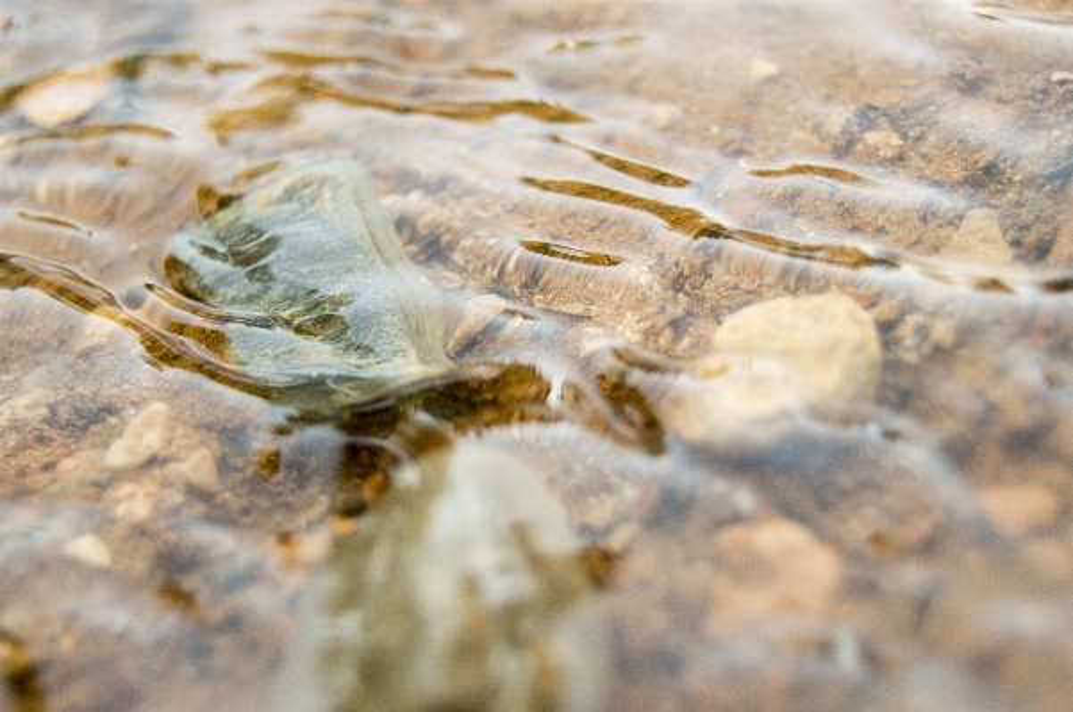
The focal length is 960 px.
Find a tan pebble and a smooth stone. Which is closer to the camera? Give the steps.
Tan pebble: pixel (811, 343), depth ≈ 26.3 cm
Smooth stone: pixel (772, 573), depth ≈ 23.3 cm
Depths: 23.3 < 26.3
Closer to the camera: smooth stone
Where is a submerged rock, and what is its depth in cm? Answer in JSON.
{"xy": [309, 286], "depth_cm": 30.8}
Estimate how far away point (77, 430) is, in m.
0.283
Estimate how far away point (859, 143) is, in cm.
34.0
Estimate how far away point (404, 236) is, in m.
0.342
